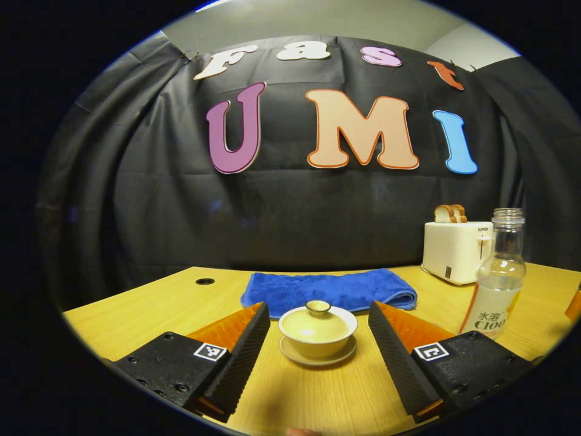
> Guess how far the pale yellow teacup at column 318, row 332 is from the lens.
about 15.8 cm
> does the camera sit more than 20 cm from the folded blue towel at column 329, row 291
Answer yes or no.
yes
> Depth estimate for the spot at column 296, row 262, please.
about 56.6 cm
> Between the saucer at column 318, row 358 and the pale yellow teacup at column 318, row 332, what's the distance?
about 4.5 cm
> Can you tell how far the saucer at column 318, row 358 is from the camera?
about 15.5 cm
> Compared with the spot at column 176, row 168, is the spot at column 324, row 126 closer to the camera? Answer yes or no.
yes
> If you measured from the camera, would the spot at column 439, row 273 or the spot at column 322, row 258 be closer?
the spot at column 439, row 273
